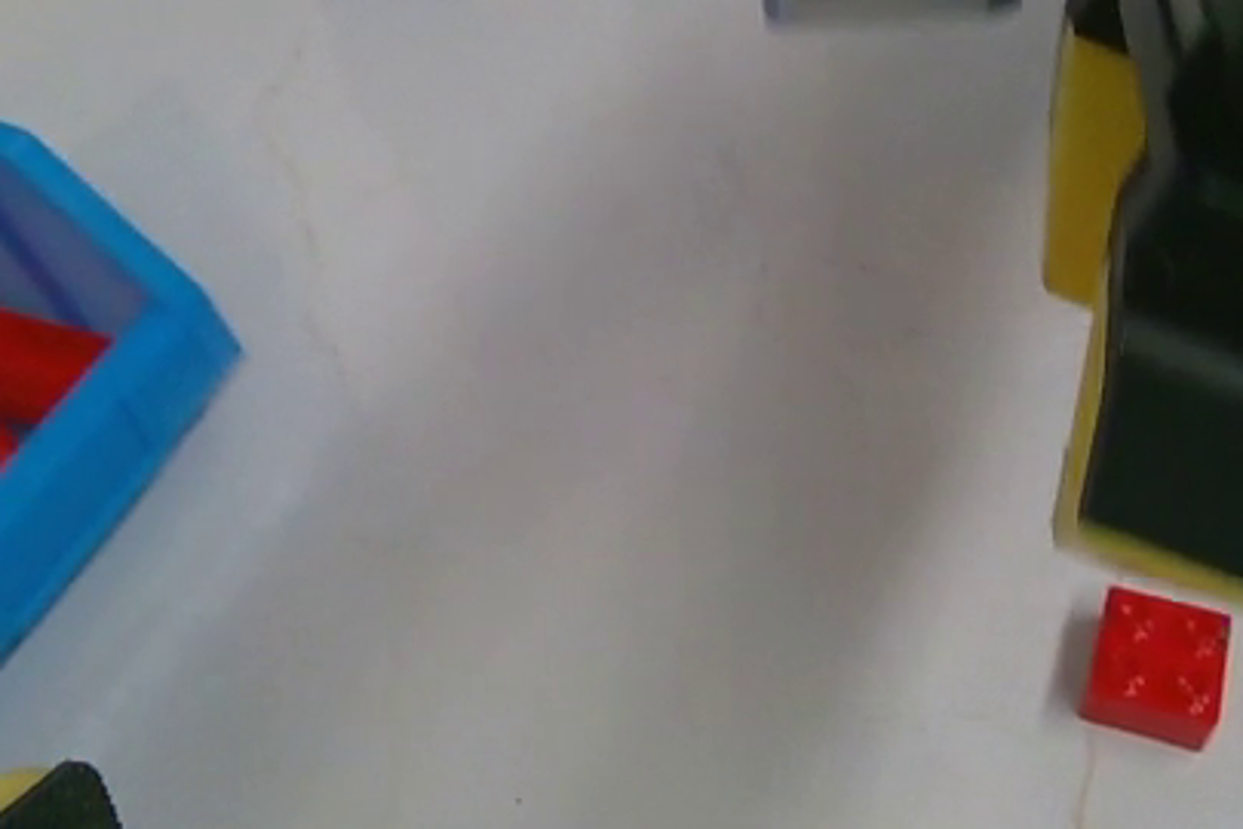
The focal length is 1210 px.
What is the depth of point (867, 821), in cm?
30.9
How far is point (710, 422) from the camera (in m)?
0.39
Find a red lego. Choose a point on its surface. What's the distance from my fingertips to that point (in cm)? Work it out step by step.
Where the fingertips would meet: at (703, 828), depth: about 9.4 cm
Red lego: at (1161, 649), depth: about 30.6 cm
Ahead = object depth - fingertip depth = 30.6 - 9.4 = 21.2 cm
Right of the fingertips: about 12.0 cm
Down from the fingertips: about 3.4 cm
Straight-line distance = sqrt(ahead^2 + right^2 + down^2) = sqrt(21.2^2 + 12.0^2 + 3.4^2) = 24.6 cm
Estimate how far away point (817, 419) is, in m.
0.39
